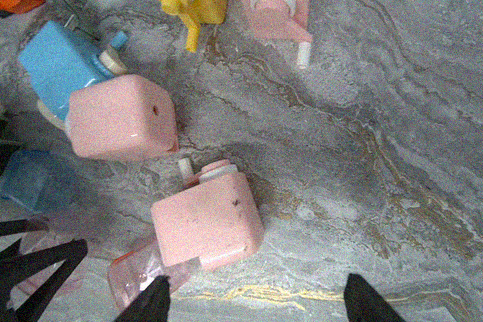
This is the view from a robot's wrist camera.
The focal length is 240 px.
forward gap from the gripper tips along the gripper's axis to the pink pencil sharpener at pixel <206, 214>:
0.084 meters
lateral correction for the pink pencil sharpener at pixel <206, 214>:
left
